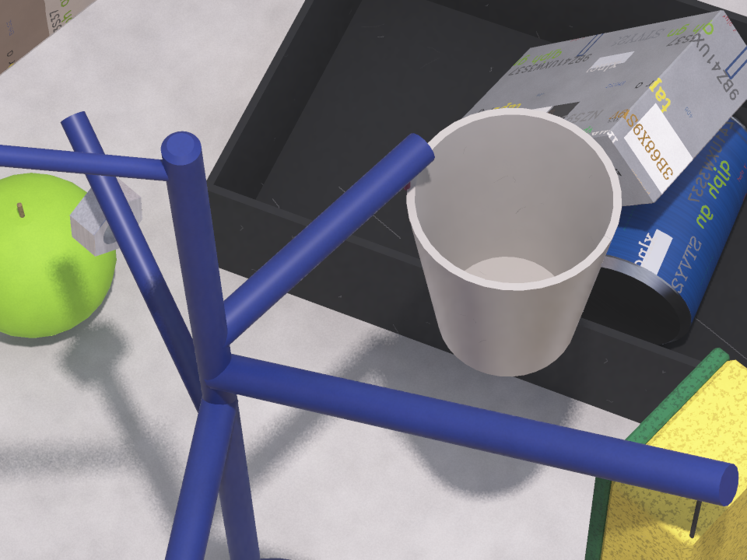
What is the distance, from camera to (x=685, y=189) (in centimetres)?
122.7

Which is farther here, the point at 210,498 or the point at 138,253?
the point at 138,253

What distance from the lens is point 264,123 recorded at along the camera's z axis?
128.0 cm

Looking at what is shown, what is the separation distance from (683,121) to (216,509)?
0.295 metres

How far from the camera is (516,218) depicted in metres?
0.983

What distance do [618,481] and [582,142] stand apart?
172mm

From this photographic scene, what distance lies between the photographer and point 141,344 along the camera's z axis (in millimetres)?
1275

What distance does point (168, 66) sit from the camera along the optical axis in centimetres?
136.1

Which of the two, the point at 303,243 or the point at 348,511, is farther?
the point at 348,511

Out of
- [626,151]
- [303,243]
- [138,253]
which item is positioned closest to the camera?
[303,243]

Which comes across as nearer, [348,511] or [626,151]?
[626,151]

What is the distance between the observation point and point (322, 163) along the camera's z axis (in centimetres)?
132.4

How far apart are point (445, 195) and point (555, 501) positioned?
12.29 inches

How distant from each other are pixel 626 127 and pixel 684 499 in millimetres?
342

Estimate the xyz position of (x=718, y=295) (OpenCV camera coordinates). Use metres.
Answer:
(0.175, 0.008, 1.280)

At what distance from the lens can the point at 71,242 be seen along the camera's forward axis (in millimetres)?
1226

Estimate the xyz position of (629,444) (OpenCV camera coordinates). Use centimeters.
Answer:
(8.1, 5.2, 80.0)

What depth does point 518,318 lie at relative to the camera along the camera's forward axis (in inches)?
36.34

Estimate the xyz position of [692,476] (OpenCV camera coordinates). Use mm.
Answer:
(99, 61, 784)

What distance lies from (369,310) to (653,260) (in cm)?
15.1

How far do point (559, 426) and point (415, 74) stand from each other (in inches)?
22.01

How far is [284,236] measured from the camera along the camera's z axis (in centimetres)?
123.9

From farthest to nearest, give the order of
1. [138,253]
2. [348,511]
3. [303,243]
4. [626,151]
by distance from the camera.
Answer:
[348,511] → [626,151] → [138,253] → [303,243]
